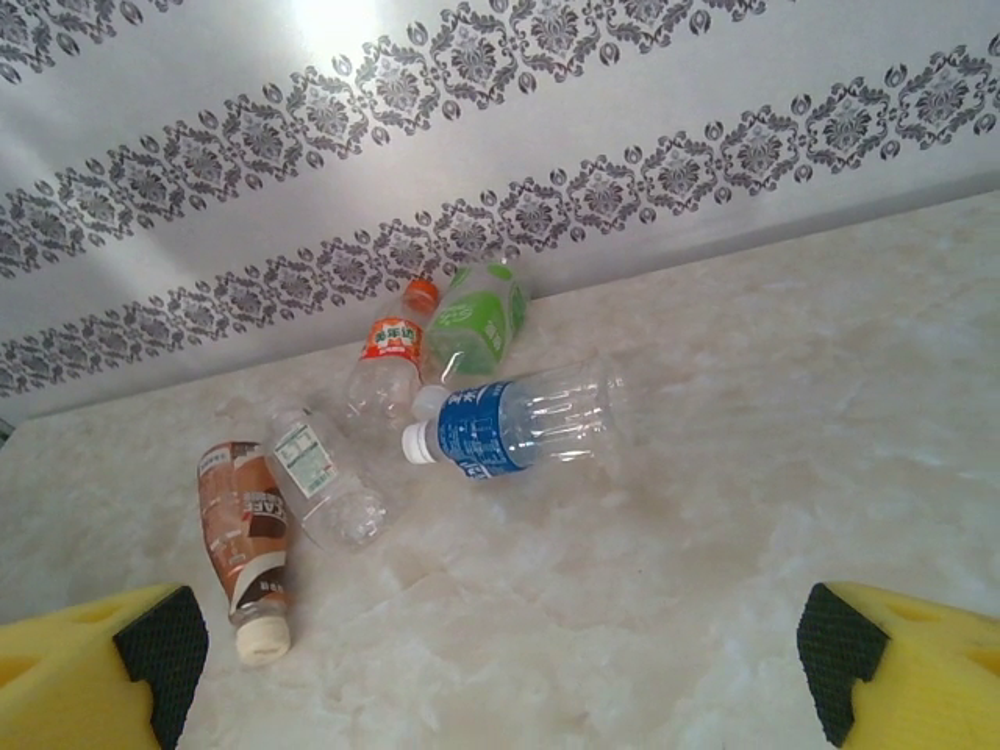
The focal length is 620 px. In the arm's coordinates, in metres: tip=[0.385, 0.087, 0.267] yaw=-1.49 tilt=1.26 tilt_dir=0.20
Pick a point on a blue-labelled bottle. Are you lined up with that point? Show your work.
Blue-labelled bottle: pixel (516, 424)
Going straight down, the gripper lands: below the picture
Gap right in the picture ≈ -0.064 m
Gap up in the picture ≈ 0.216 m
Picture right, in the arm's axes = (cos(yaw), sin(yaw)) = (cos(-1.49), sin(-1.49)) = (0.081, -0.997)
Picture up, in the arm's axes = (-sin(yaw), cos(yaw)) = (0.997, 0.081)
Move = gap right × picture right + gap up × picture up = -0.064 × (0.081, -0.997) + 0.216 × (0.997, 0.081) = (0.210, 0.081) m
Target = tip + move = (0.385, 0.087) + (0.210, 0.081) = (0.595, 0.168) m
Length of the move = √(0.210² + 0.081²) = 0.225 m
Lined up (within 0.02 m)? 0.225 ≥ 0.02, so no
